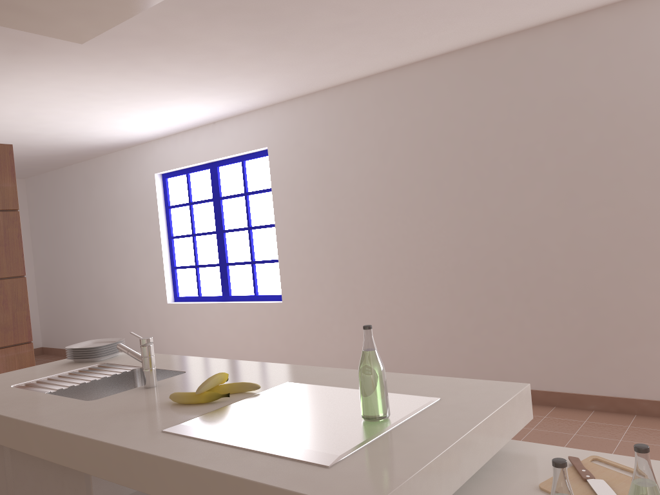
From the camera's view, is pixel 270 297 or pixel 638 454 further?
pixel 270 297

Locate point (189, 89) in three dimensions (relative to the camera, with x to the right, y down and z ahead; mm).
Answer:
(-1082, -1216, 4392)

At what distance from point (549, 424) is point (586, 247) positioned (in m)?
1.13

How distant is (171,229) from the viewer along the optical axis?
6.33 m

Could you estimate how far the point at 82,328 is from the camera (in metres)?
7.44

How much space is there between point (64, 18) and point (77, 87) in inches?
64.2

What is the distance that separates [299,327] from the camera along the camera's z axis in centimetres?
515

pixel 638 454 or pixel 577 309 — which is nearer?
pixel 638 454

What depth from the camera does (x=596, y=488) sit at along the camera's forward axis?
125cm

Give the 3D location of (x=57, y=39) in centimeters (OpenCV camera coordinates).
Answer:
(-152, -116, 318)

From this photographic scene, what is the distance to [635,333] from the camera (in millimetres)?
3489

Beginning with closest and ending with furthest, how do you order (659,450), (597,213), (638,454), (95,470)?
(638,454)
(95,470)
(659,450)
(597,213)

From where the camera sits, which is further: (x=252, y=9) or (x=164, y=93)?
(x=164, y=93)

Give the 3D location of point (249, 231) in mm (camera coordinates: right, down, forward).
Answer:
(-783, -154, 5580)

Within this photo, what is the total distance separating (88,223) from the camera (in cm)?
716

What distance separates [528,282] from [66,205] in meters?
6.03

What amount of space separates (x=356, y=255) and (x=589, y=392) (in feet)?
6.51

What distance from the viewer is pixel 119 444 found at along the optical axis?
1.41 m

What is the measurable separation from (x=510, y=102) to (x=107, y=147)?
4.47m

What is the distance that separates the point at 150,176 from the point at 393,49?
3.47 meters

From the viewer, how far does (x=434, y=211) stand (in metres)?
4.25

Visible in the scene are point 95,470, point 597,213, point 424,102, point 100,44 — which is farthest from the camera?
point 424,102

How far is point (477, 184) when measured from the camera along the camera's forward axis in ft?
13.2
